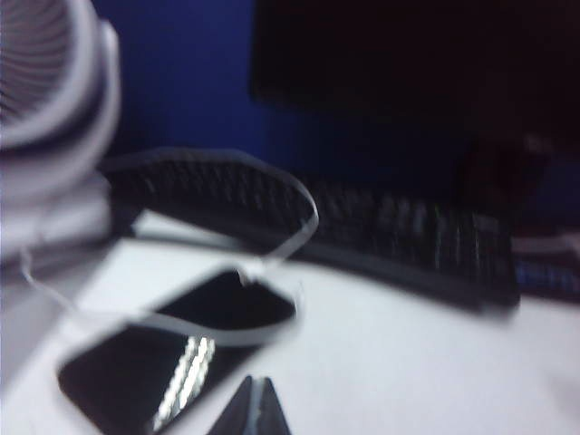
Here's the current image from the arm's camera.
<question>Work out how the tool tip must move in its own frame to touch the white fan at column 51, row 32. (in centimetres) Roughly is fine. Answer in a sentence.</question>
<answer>The TCP reaches the white fan at column 51, row 32 after a tool-frame translation of 23 cm to the left, 4 cm up and 36 cm forward.</answer>
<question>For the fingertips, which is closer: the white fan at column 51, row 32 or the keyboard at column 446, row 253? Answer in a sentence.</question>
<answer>Considering the white fan at column 51, row 32 and the keyboard at column 446, row 253, the one nearest the gripper tips turns out to be the keyboard.</answer>
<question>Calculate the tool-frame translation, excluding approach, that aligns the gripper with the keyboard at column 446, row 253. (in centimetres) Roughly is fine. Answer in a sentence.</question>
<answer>The in-plane displacement from the gripper axis to the keyboard at column 446, row 253 amounts to 16 cm to the right and 16 cm down.</answer>
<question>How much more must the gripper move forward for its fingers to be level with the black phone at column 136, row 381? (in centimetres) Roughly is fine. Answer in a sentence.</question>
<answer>The forward offset of the black phone at column 136, row 381 from the gripper's fingertips along the gripper's axis is 11 cm.</answer>
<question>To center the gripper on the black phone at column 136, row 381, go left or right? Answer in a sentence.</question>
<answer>For alignment with the black phone at column 136, row 381, the direction of travel is left.</answer>
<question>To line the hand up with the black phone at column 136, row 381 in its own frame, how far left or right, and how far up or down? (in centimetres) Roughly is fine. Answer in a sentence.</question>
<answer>In the gripper's own frame, pointing the fingers straight at the black phone at column 136, row 381 calls for a shift of 9 cm to the left and 14 cm down.</answer>
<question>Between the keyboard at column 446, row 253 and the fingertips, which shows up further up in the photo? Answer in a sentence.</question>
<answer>In the photo, the keyboard at column 446, row 253 appears further up.</answer>
